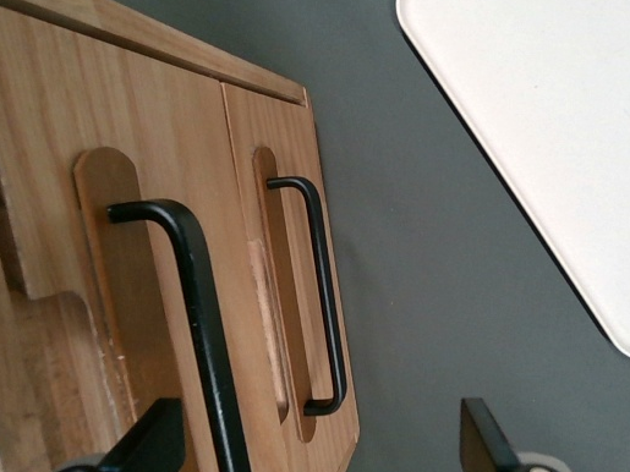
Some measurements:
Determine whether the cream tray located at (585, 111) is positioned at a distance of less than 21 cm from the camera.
no
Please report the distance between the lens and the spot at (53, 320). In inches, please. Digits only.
6.2
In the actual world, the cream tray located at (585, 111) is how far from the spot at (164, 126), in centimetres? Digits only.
31.8
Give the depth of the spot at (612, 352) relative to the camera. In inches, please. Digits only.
15.0
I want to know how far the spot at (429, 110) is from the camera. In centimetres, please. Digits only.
39.9
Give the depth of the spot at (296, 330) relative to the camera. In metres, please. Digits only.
0.332
